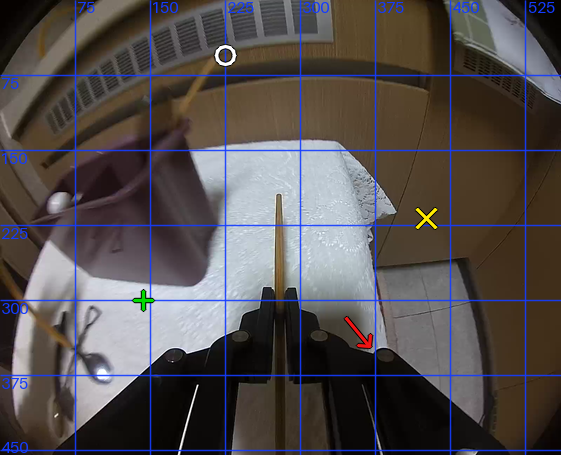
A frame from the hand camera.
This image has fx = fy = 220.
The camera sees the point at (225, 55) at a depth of 20.1cm.
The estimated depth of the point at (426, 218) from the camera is 42.6cm.
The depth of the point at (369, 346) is 12.6cm.
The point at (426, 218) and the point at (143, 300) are 55.2cm apart.
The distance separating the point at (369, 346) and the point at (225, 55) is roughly 34.7cm.
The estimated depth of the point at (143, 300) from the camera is 16.4cm.
